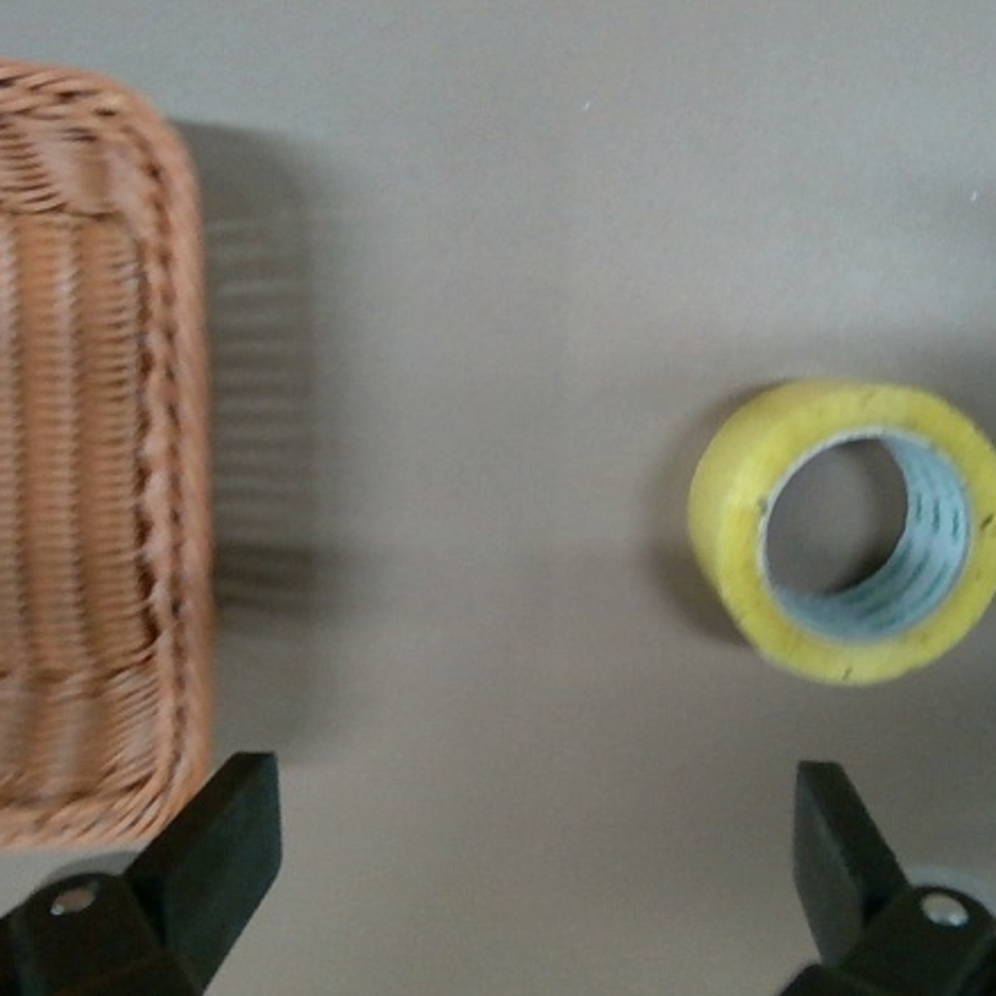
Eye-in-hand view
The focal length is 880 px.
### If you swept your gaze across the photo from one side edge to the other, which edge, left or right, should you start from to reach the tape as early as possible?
Right.

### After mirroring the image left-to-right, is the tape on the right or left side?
Left.

